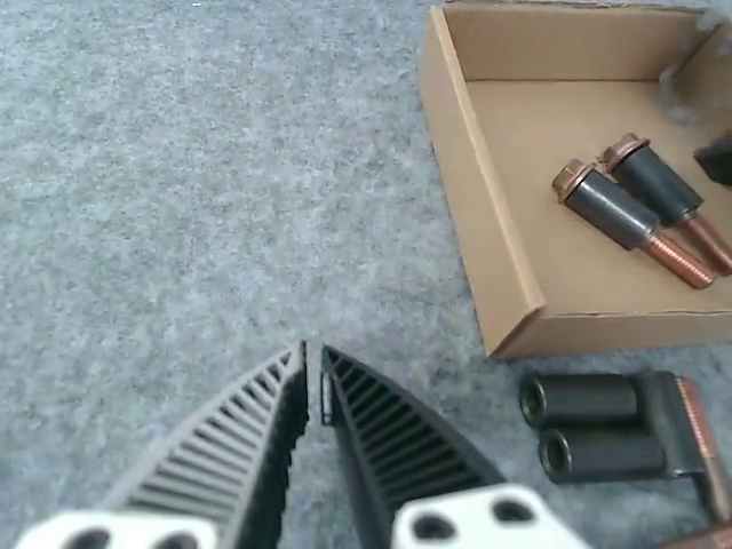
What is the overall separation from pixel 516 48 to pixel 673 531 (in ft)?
0.767

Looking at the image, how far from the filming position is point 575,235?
246mm

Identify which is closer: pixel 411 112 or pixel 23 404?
pixel 23 404

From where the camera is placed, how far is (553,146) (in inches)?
10.71

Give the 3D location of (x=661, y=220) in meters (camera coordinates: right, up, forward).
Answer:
(0.139, 0.027, 0.243)

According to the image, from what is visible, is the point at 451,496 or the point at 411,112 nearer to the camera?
the point at 451,496

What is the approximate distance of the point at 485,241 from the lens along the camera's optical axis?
19.5cm

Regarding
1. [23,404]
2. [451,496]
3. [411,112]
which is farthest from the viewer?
[411,112]

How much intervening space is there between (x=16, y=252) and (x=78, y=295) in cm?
3.4

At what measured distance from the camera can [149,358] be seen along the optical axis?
189 millimetres

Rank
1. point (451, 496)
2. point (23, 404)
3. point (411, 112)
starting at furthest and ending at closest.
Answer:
1. point (411, 112)
2. point (23, 404)
3. point (451, 496)

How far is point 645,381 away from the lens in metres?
0.190

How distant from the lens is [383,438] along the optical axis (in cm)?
9.9

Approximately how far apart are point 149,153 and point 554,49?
0.216 meters

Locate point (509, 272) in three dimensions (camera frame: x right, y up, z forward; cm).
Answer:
(4.9, 0.2, 17.6)

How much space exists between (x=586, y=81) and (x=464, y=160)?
14.1 cm

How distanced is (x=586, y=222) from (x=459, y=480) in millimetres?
195

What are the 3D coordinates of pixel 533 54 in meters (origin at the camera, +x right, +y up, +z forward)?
(0.091, 0.122, 0.282)

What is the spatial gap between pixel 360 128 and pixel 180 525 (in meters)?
0.211

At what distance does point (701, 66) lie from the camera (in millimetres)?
289

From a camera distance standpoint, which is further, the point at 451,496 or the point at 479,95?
the point at 479,95

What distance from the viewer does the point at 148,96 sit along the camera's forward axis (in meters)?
0.250

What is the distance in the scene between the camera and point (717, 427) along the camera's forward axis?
196 millimetres
